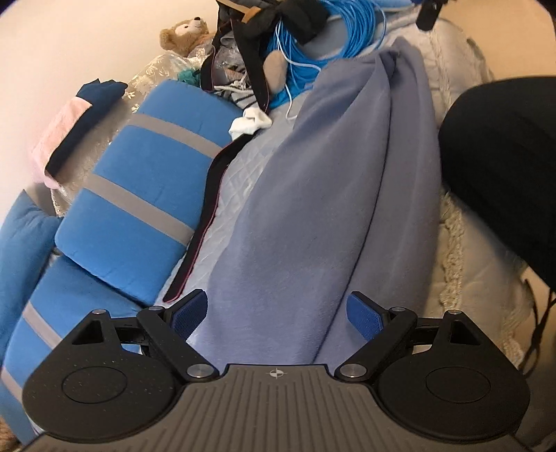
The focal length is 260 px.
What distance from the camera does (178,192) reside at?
0.58m

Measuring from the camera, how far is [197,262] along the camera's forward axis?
48.4 cm

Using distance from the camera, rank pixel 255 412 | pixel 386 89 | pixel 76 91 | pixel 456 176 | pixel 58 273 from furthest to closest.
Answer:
1. pixel 76 91
2. pixel 58 273
3. pixel 386 89
4. pixel 456 176
5. pixel 255 412

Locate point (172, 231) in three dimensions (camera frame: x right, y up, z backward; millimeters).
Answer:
(-235, 9, -561)

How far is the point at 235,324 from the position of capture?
0.21 m

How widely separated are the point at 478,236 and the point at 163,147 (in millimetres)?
648

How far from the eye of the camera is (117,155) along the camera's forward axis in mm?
548

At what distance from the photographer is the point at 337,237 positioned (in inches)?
7.57

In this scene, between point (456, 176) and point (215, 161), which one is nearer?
point (456, 176)

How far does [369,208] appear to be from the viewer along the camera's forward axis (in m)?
0.19

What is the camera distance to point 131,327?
0.08 metres

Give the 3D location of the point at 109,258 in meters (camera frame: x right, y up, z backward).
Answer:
(-0.378, -0.052, -0.502)

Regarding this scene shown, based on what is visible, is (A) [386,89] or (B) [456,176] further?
(A) [386,89]

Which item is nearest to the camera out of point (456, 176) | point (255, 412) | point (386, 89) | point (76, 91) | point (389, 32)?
point (255, 412)

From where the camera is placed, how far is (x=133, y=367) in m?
0.06

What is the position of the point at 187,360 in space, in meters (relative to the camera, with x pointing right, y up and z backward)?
(-0.025, -0.035, -0.064)

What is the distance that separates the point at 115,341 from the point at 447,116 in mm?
254

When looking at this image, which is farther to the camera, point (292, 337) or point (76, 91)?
point (76, 91)

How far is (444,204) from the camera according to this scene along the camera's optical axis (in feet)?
0.55

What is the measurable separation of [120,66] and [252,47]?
0.59 m

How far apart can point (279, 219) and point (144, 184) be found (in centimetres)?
45.5

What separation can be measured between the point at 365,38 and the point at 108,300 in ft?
2.67

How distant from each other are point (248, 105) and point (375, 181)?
23.55 inches
